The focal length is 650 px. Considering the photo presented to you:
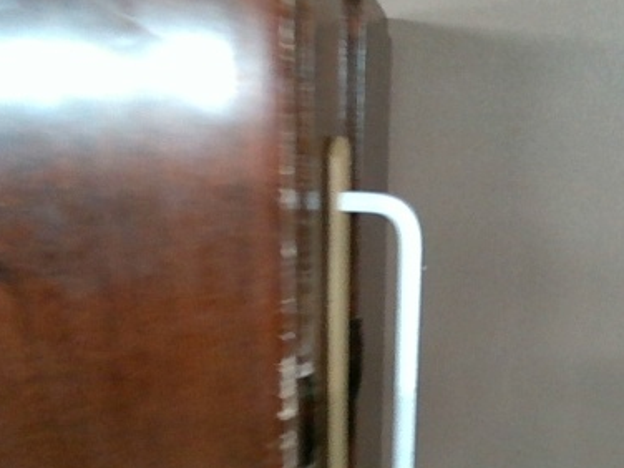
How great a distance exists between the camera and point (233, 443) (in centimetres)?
21.1

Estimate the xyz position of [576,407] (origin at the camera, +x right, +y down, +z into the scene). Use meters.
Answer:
(0.170, 0.111, 0.388)

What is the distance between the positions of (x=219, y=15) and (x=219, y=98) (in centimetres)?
2.3

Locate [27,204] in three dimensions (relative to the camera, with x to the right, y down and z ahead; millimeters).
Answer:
(-89, -9, 217)

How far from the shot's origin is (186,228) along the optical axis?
0.671 feet

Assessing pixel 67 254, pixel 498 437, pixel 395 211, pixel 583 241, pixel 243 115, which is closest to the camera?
pixel 243 115

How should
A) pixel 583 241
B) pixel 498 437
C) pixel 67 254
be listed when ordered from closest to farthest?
pixel 67 254 < pixel 583 241 < pixel 498 437

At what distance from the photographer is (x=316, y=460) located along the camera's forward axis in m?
0.234

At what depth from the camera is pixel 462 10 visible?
0.379 meters

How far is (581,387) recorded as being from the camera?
1.267 ft

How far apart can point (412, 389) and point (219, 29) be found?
0.151 m

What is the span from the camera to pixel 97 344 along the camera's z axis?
0.218 metres

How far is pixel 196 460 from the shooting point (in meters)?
0.215

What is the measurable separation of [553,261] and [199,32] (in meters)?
0.270

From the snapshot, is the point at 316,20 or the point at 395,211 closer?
the point at 316,20

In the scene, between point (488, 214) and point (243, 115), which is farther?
point (488, 214)

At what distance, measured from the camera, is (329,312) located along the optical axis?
23.9 cm

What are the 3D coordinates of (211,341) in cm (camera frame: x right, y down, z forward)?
(-3.1, 3.4, 20.8)

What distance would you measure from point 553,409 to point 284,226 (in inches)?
10.99

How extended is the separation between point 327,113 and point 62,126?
0.280ft

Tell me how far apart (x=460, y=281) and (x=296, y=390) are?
0.216m

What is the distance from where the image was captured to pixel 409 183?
1.308 ft
